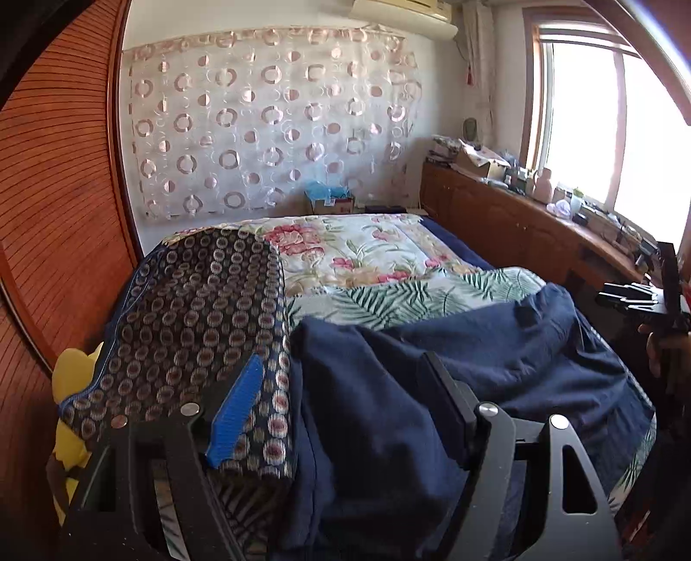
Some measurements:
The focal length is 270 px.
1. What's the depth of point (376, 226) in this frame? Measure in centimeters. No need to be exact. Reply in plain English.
124 cm.
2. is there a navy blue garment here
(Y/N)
Y.
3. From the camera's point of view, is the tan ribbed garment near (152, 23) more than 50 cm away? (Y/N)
I can't spot any tan ribbed garment.
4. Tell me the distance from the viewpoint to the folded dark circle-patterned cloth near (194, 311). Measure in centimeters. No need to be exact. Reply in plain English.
20 cm or so.
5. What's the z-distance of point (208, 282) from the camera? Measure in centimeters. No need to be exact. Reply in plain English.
24 cm from the camera.
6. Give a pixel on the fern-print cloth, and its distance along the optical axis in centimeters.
(410, 294), 36 cm
